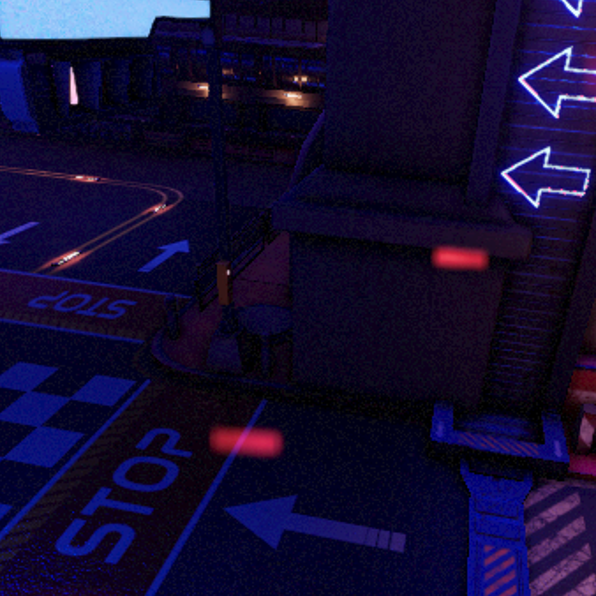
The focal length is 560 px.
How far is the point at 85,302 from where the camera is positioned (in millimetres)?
15848

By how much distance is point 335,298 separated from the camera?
1078 centimetres

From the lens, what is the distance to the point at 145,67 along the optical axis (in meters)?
7.85

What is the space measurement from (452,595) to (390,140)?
286 inches

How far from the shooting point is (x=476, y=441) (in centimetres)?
983

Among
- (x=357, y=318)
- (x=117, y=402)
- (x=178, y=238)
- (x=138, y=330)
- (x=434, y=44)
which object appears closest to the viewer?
(x=434, y=44)

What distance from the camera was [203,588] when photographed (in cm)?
779

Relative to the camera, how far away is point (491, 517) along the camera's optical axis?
8663 millimetres

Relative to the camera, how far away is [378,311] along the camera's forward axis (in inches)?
418

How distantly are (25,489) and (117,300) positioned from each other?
704cm

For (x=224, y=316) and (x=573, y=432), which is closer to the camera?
(x=573, y=432)

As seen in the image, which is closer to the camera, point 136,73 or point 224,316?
point 136,73

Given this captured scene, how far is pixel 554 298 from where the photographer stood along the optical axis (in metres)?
9.88

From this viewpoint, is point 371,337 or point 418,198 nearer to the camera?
point 418,198

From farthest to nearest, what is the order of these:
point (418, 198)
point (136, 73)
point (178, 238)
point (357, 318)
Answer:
point (178, 238) → point (357, 318) → point (418, 198) → point (136, 73)

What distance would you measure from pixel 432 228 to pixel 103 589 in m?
7.30

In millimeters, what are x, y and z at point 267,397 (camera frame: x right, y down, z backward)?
(-585, 2126, -11874)

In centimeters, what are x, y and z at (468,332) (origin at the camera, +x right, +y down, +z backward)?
(323, 67, -1025)

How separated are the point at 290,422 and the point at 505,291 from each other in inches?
191

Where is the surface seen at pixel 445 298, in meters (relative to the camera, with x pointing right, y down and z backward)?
(2.74, 0.04, -10.12)

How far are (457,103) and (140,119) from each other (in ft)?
101

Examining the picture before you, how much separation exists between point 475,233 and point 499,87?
226cm

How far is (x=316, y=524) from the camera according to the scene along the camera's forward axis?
28.7 ft
